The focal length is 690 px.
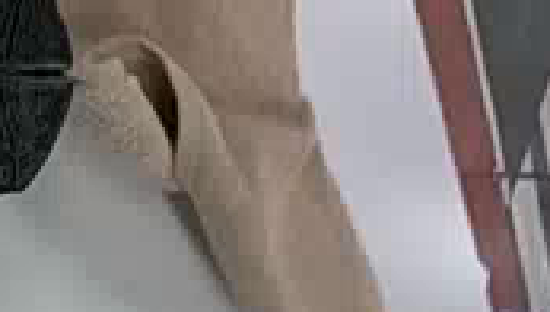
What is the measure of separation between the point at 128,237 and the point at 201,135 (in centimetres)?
5.8

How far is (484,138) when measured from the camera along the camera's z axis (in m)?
3.483

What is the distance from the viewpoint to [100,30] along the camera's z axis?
0.291m

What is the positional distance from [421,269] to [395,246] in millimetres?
56

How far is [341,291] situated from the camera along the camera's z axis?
41.4cm

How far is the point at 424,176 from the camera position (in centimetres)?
60.5

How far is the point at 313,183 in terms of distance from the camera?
0.404m

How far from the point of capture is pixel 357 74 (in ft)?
1.637

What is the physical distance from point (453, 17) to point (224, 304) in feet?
9.597

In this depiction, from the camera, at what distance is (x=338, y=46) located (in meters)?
0.474

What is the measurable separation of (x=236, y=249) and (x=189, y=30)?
0.109 metres

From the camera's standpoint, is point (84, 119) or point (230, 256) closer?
point (84, 119)

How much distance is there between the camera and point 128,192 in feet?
1.037

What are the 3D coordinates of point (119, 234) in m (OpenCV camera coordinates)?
(-0.068, 0.033, 0.313)

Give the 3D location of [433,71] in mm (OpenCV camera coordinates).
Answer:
(675, -359, 2878)

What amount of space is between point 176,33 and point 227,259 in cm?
11.4

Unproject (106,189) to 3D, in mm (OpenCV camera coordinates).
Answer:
(-73, 14, 305)

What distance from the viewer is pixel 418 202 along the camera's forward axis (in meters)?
0.594

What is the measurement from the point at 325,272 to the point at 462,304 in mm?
332
